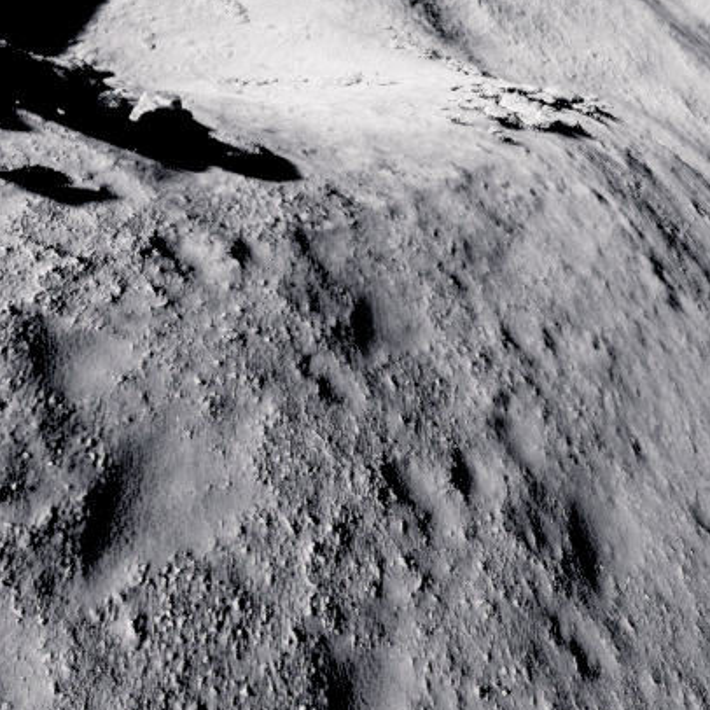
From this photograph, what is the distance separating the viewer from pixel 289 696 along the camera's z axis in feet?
15.9

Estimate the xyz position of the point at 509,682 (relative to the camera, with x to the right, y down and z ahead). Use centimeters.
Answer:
(155, 323, 593)

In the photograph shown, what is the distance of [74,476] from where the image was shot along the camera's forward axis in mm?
4954

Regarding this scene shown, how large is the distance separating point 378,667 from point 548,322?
23.4 feet

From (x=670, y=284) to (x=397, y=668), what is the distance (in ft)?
45.1

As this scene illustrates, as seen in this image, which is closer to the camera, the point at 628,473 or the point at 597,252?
the point at 628,473

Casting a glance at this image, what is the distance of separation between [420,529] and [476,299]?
4.72 m

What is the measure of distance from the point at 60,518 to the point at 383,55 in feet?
164

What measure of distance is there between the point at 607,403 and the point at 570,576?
3.80 meters

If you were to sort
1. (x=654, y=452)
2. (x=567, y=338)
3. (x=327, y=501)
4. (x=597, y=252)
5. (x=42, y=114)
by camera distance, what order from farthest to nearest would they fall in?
1. (x=597, y=252)
2. (x=567, y=338)
3. (x=654, y=452)
4. (x=42, y=114)
5. (x=327, y=501)

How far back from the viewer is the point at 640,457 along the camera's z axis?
372 inches

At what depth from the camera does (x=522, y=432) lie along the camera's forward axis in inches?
326

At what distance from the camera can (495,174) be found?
14.6 metres

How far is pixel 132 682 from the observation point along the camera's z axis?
4390 millimetres

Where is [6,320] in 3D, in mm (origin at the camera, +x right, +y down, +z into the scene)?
(-3402, -358, 5504)

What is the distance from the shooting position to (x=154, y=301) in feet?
20.9

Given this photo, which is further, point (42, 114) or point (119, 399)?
point (42, 114)

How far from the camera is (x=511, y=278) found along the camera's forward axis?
11067 mm

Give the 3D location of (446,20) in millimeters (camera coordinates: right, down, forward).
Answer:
(11481, -41816, 65613)

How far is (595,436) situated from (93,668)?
7.59 meters

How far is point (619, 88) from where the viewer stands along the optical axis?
2952 inches

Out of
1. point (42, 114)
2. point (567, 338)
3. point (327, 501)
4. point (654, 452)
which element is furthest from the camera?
point (567, 338)

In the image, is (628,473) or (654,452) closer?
(628,473)
